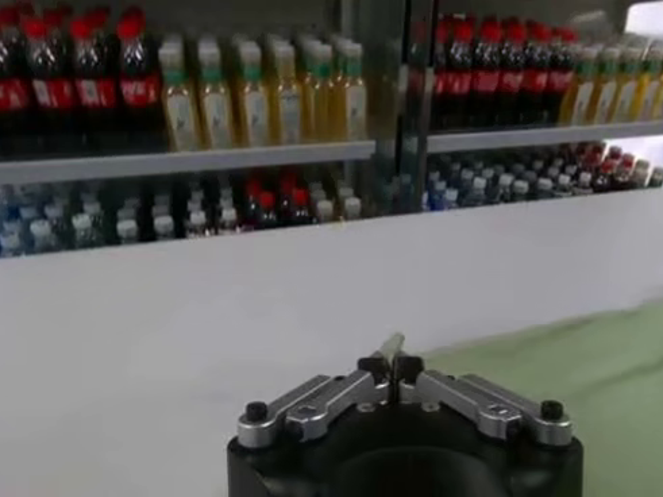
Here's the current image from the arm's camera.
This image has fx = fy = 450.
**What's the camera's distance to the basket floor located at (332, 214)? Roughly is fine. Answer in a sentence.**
I'd need a view that shows the basket floor, and this one doesn't.

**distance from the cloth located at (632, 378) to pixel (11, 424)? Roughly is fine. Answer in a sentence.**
I'd say 39 cm.

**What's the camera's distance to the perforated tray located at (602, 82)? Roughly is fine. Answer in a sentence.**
I can't spot any perforated tray.

